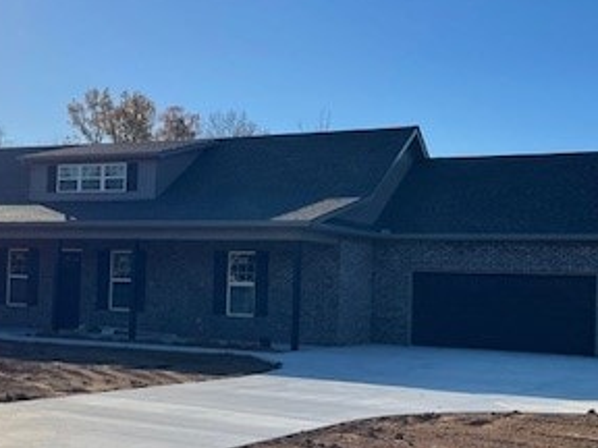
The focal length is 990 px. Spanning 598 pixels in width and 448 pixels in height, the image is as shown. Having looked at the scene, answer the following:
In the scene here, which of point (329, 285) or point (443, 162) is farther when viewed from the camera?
point (443, 162)

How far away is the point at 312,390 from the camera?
14.2 m

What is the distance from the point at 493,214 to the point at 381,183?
2635 millimetres

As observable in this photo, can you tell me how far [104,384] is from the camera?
46.2ft

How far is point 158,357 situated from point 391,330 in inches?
265

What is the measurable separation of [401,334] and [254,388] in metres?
9.48

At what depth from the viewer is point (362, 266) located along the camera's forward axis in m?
23.1

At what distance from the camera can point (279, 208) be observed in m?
21.5

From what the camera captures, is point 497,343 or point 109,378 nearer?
point 109,378

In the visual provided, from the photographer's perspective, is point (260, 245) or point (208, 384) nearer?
point (208, 384)

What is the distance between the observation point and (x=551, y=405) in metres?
13.7

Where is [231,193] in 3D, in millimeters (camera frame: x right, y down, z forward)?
(-1616, -709, 23652)

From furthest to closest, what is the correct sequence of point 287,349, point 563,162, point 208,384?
point 563,162 → point 287,349 → point 208,384

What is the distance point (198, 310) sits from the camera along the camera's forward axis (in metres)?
22.9

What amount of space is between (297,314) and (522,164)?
7786mm

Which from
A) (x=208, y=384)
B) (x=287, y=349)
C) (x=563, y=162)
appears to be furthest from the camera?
(x=563, y=162)

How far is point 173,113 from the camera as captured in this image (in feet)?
174

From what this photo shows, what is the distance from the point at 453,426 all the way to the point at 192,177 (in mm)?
14984

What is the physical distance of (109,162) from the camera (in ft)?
82.5

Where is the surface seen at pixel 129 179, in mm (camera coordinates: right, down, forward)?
(-4270, -1126, 24877)

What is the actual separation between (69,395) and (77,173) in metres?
13.7

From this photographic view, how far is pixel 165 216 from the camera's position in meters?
22.3

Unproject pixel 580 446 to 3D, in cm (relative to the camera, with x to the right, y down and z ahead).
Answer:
(285, 228, 1031)
